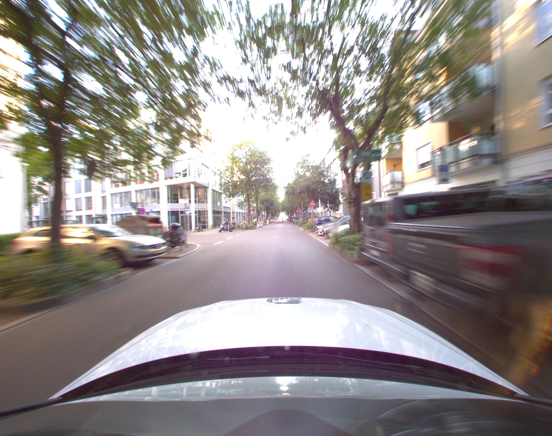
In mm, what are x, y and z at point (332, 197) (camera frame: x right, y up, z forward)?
(5991, 2185, 22211)

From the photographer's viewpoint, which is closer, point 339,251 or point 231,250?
point 339,251

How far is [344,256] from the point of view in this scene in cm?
783

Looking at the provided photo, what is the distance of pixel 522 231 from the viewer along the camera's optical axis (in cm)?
201

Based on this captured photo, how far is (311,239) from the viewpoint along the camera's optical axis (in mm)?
14474

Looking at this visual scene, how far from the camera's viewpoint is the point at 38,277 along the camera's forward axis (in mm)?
4431

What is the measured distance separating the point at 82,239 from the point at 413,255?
906 centimetres

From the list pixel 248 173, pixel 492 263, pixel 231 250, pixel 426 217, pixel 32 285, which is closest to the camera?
pixel 492 263

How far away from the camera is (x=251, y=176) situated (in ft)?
99.3

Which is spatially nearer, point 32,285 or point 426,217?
point 426,217

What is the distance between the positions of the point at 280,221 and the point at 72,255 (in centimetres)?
6248

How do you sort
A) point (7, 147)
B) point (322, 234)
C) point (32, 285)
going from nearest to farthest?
point (32, 285) < point (7, 147) < point (322, 234)

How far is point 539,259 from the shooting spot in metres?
1.93

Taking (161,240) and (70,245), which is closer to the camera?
(70,245)

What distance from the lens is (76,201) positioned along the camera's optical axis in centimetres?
3991

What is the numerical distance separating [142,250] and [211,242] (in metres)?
7.65

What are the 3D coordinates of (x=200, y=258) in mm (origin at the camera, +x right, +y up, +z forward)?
(-3103, -1629, 8813)

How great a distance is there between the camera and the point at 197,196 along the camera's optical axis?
32509mm

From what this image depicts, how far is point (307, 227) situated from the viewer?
21.7 metres

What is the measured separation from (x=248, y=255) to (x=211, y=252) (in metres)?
2.22

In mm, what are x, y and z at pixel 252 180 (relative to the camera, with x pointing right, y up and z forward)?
(-3118, 5030, 28675)

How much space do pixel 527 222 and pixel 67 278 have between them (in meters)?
7.70

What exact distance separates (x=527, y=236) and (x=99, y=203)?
1935 inches
